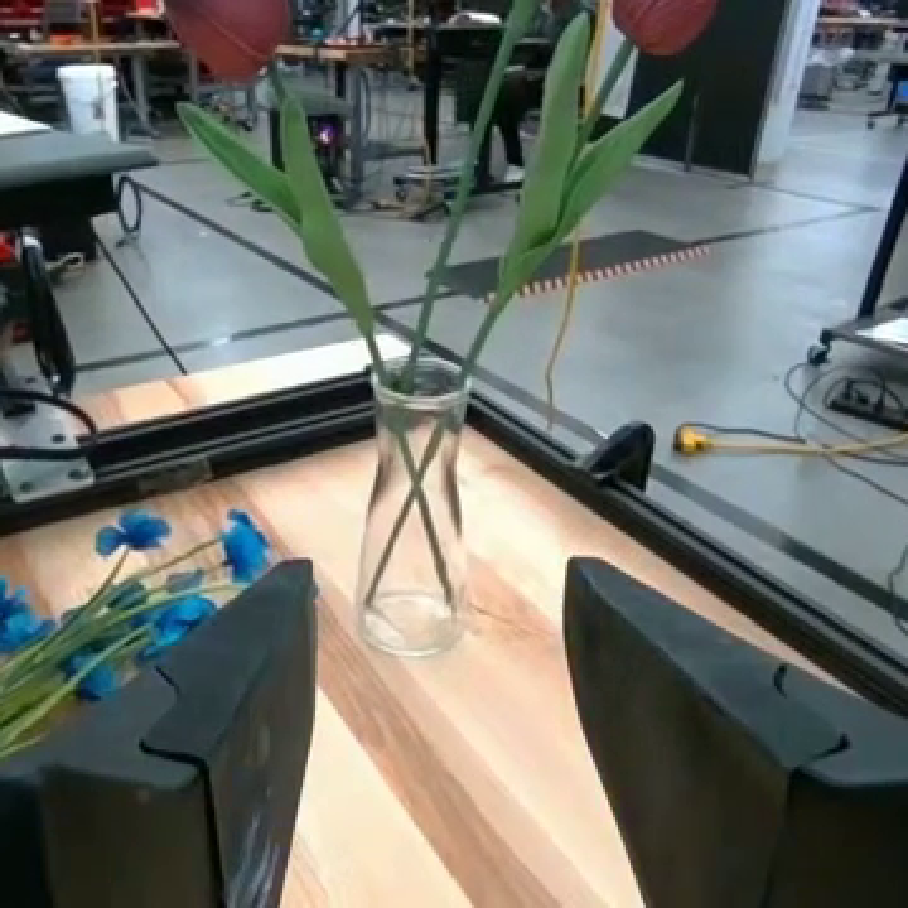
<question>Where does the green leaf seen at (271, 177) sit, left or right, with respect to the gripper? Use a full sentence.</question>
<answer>To bring the tool in line with the green leaf seen at (271, 177), nudge it left.</answer>
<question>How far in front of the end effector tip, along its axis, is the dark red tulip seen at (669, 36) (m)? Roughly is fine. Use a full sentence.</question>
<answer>The approach-axis offset between the TCP and the dark red tulip seen at (669, 36) is 0.20 meters.</answer>
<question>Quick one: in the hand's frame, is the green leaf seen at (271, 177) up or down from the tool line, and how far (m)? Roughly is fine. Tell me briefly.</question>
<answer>Move 0.04 meters up.</answer>
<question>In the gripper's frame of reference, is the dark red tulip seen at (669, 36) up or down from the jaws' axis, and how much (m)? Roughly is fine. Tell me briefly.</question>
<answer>The gripper should go 0.09 meters up.</answer>
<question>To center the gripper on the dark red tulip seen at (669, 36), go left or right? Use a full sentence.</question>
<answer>Compared with the jaws, the dark red tulip seen at (669, 36) is off to the right.</answer>
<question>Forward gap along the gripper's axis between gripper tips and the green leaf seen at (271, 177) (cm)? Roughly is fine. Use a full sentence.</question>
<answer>The green leaf seen at (271, 177) lies ahead of the gripper tips, along the gripper axis, by 24 centimeters.</answer>
